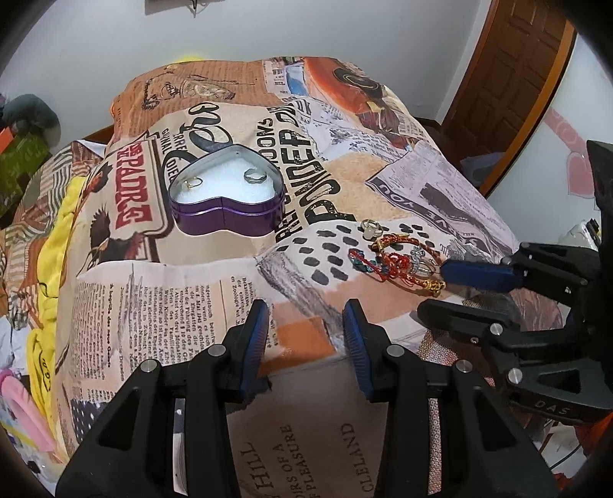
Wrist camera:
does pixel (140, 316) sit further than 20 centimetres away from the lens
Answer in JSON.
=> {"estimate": false}
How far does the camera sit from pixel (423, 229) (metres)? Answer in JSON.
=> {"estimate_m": 0.192}
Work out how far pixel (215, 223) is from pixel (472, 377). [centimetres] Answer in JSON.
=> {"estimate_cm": 19.4}
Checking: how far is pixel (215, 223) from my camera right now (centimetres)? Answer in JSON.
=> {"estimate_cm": 18.3}
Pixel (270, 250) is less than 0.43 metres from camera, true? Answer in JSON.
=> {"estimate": true}
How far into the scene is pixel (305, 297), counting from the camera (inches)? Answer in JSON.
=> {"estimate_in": 5.2}
